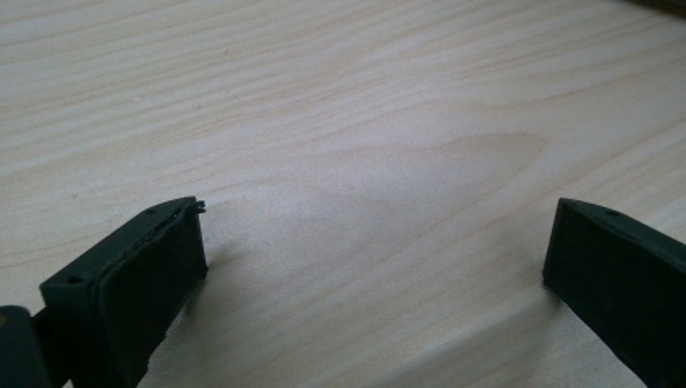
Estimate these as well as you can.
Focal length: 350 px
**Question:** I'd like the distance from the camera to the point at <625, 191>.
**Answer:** about 0.108 meters

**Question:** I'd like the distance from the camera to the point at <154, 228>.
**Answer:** about 0.070 meters

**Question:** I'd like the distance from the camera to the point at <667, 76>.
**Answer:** about 0.129 meters

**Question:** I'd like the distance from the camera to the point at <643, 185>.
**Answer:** about 0.109 meters

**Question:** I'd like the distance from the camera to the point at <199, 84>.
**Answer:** about 0.127 meters

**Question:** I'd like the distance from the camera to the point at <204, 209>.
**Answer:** about 0.104 meters

